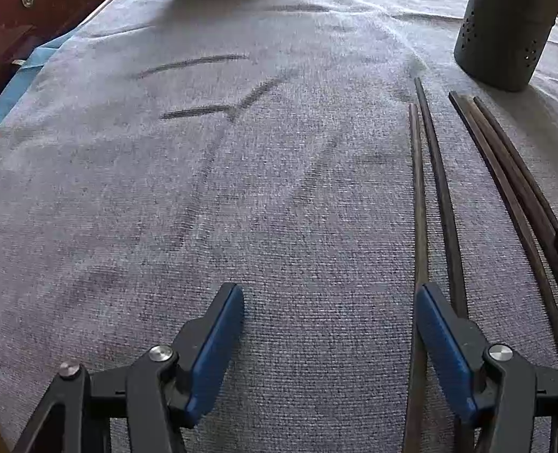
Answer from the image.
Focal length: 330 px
range offset point [199, 44] behind point [500, 251] (m) = 0.122
point [513, 310] depth (from camera) (m) = 0.118
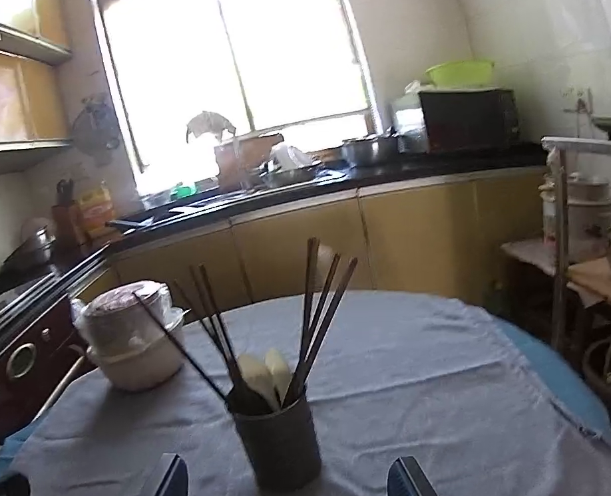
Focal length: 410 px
range offset point [407, 129] behind point [548, 281] (m) = 0.263
point [186, 94] depth (from camera) (m) = 1.823
